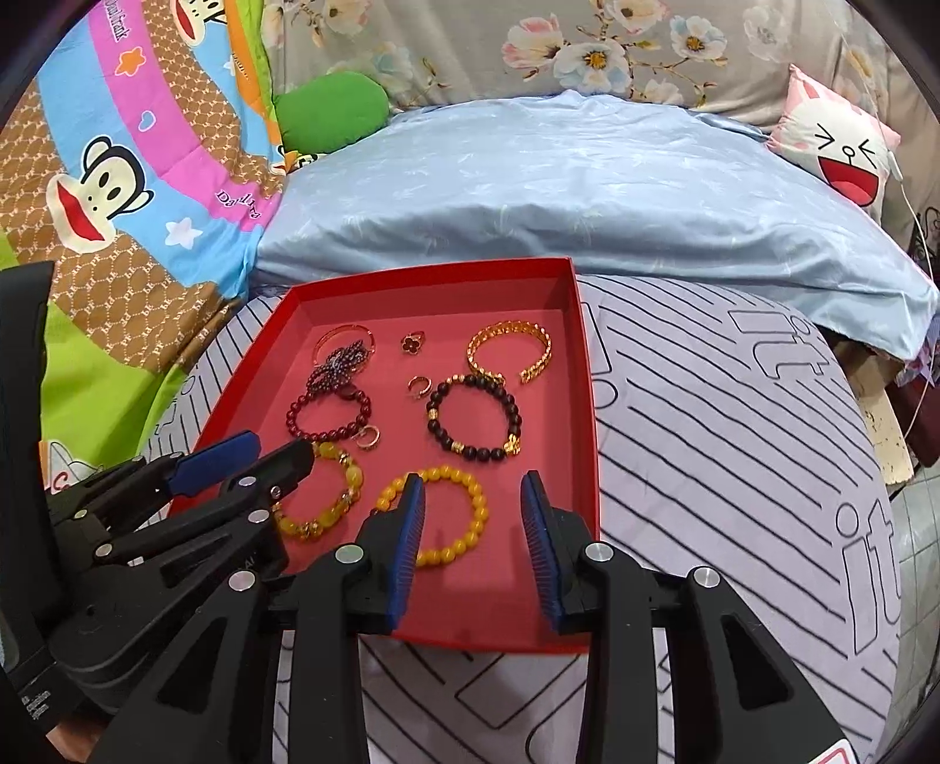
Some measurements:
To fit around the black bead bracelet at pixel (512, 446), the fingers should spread 58 millimetres.
